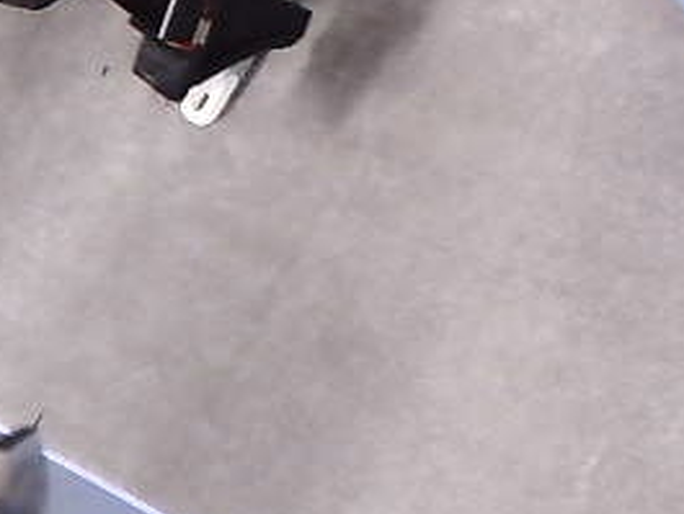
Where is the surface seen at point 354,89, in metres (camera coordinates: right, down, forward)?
(0.005, -0.067, 0.460)

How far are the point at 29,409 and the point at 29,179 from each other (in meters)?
0.107

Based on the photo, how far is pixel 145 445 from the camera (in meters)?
0.445

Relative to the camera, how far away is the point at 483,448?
0.381 meters

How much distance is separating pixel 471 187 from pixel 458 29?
2.73 inches

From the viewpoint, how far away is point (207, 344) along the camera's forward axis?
449 mm

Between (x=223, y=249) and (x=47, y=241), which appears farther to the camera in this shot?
(x=47, y=241)

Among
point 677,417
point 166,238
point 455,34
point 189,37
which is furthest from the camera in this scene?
point 166,238

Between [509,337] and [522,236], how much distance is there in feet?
0.121

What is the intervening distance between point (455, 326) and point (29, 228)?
8.22 inches

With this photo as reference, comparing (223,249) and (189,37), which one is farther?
(223,249)

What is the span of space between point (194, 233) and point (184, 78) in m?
0.073

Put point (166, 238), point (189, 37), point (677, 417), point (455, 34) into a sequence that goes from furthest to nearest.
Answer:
1. point (166, 238)
2. point (455, 34)
3. point (189, 37)
4. point (677, 417)

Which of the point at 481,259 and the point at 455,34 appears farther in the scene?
the point at 455,34

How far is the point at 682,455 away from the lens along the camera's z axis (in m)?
0.349

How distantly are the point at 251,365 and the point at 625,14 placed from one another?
18.9 centimetres

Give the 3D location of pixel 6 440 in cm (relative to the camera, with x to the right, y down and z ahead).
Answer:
(-2.9, 1.6, 10.7)

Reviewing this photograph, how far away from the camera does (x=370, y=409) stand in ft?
1.331

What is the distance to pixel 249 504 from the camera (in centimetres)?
41.5

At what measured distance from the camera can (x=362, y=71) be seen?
1.516ft

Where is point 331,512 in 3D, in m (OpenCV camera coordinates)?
(-0.003, 0.087, 0.399)

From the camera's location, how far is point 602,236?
388 mm

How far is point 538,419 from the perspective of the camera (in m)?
0.375
